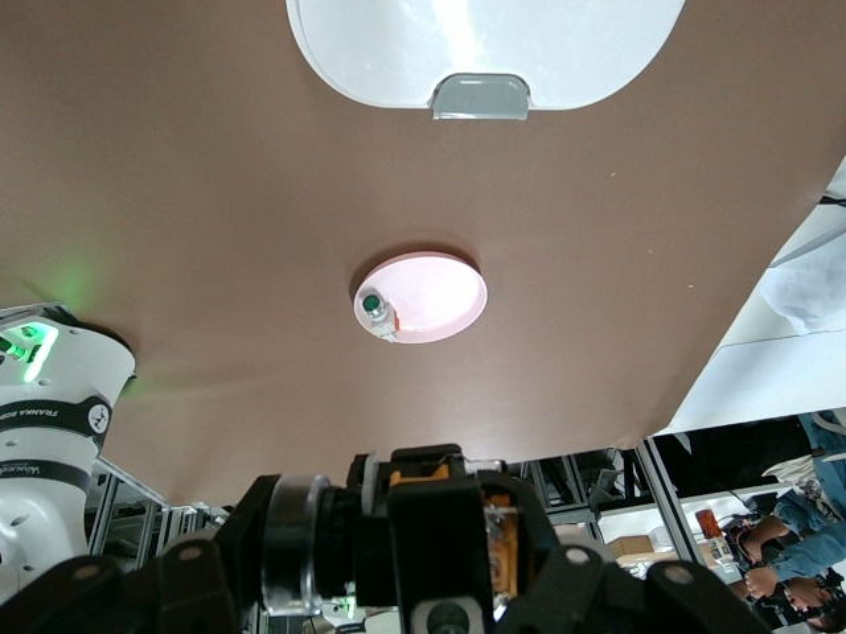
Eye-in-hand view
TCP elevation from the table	16.4 in
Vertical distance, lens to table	18.4 in
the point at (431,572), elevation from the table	17.5 in
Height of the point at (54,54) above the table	0.0 in
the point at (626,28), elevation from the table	6.0 in
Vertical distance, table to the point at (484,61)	6.0 in
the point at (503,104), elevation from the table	6.1 in
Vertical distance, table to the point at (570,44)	6.0 in
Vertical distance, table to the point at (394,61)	6.0 in
